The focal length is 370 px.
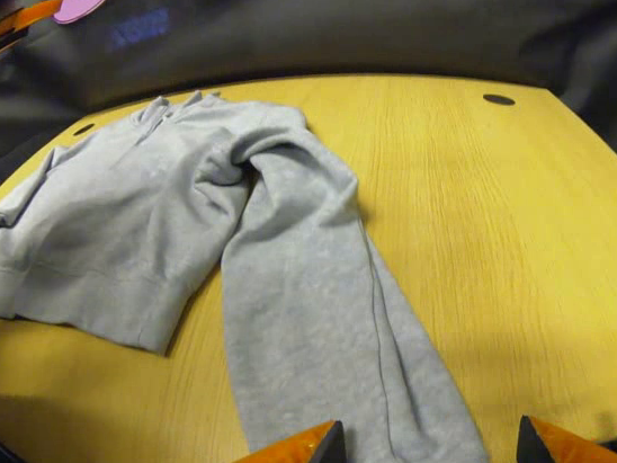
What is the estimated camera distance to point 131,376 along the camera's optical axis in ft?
0.687

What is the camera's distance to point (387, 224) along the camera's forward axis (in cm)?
28.9

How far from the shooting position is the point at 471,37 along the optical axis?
56.0 centimetres

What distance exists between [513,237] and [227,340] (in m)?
0.235

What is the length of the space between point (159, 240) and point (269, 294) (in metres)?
0.117

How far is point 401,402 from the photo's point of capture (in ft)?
0.526

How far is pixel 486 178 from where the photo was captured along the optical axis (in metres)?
0.332

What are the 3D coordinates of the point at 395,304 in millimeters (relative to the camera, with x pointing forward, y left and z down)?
(218, -54, 52)

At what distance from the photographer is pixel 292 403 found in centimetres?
17.7

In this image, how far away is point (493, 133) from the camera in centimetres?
42.1

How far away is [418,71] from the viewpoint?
0.640 m

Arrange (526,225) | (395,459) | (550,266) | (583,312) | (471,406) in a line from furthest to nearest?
1. (526,225)
2. (550,266)
3. (583,312)
4. (471,406)
5. (395,459)

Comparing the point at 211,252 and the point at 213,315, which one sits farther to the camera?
the point at 211,252

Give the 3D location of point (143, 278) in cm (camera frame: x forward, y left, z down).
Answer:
(25.9, 13.1, 3.5)

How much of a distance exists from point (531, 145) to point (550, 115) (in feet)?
0.563

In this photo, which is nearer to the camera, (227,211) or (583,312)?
(583,312)

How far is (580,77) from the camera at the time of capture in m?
0.548

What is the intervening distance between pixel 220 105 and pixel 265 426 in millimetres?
497

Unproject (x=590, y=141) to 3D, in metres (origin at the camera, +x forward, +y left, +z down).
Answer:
(0.403, -0.397, -0.173)

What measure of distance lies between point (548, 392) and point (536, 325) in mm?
55

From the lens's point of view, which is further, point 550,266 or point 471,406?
point 550,266

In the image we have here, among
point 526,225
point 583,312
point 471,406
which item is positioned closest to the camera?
point 471,406

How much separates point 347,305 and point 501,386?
0.109 meters
